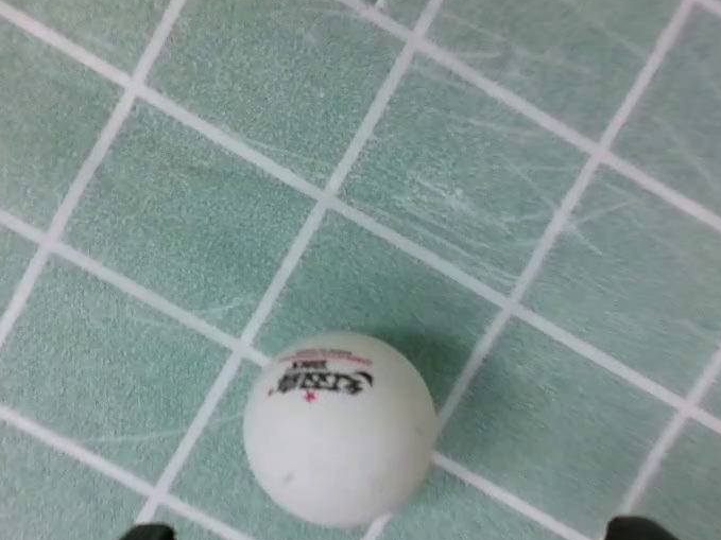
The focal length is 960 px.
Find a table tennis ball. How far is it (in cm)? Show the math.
Pixel: (342, 424)
Edge pixels: (253, 472), (426, 386)
Apparent size = sqrt((426 - 253)^2 + (472 - 386)^2) = 193 px
Physical size: about 3.9 cm
Distance = focal length * physical size / apparent size = 960 * 3.9 / 193 = 19.4 cm
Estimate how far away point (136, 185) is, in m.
0.218
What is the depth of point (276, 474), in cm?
18.8
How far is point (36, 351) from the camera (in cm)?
22.2
